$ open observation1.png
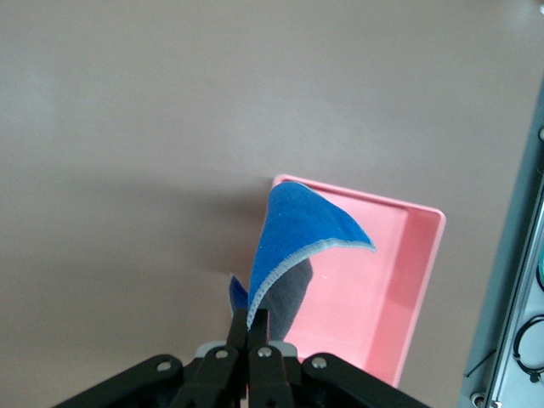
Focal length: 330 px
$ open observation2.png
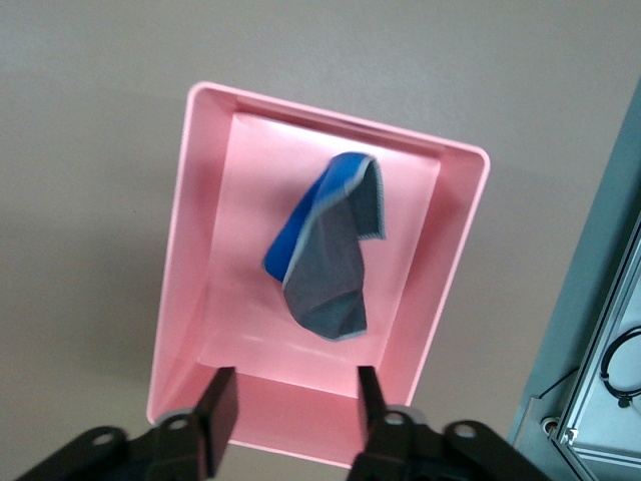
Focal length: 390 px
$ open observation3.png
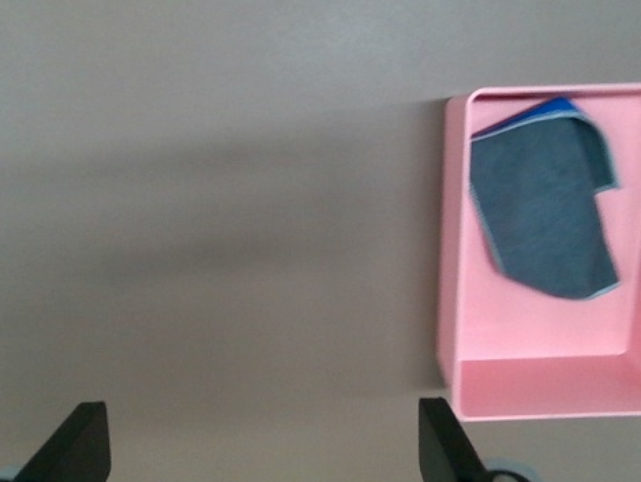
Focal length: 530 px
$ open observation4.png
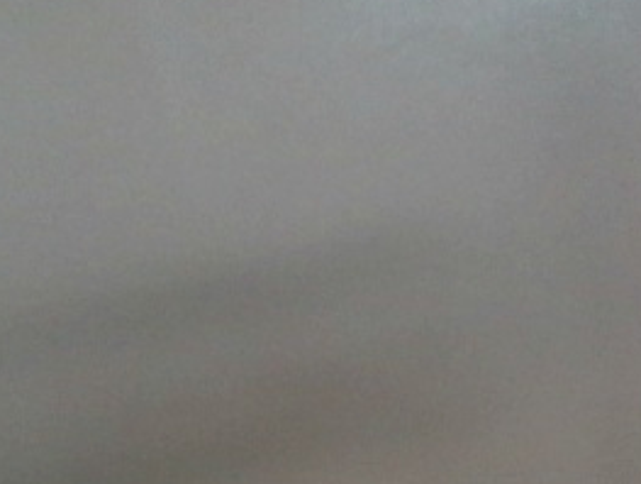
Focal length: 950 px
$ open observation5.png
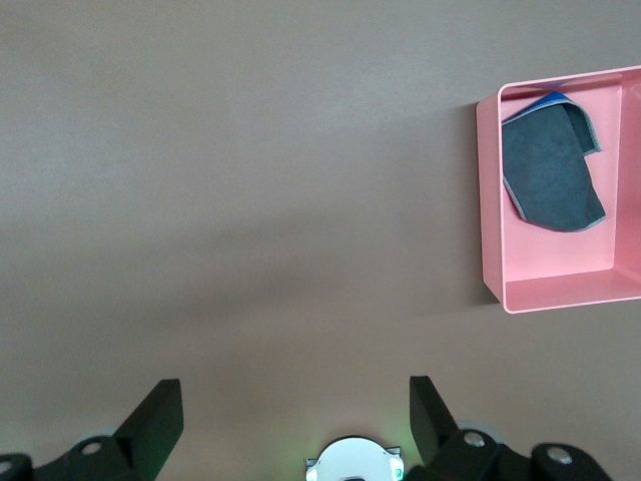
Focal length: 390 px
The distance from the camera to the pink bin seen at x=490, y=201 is 57.8 centimetres.
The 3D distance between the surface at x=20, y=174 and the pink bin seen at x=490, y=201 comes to 74.6 centimetres.
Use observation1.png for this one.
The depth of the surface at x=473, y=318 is 57.6 centimetres.
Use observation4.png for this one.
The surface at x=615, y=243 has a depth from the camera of 61.7 centimetres.
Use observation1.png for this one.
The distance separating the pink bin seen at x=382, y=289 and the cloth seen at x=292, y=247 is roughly 46.6 centimetres.
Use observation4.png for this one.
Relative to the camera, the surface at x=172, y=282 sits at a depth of 64.9 centimetres.
